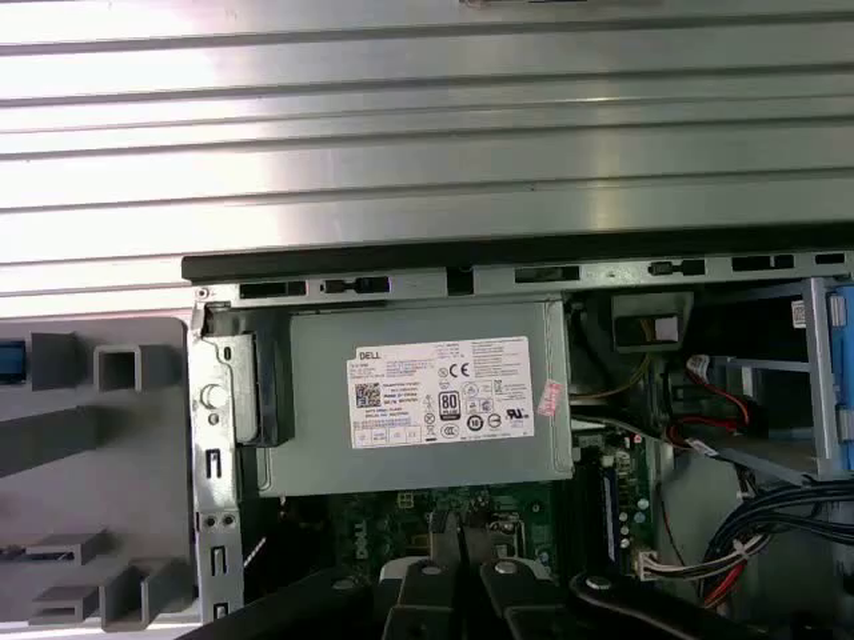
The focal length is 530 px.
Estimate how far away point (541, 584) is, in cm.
11.0
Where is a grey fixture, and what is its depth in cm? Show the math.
Position in the image: (94, 442)
Endpoints: (53, 412), (65, 458)
Size in the image = √((65 - 53)² + (458 - 412)²) = 48 px
True size ≈ 3.1 cm
Depth = focal length · true size / size in the image = 530 · 3.1 / 48 = 34.2 cm
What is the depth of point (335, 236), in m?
0.38
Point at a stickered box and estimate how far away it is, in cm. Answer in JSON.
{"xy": [415, 467], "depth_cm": 22.2}
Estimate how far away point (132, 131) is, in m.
0.38
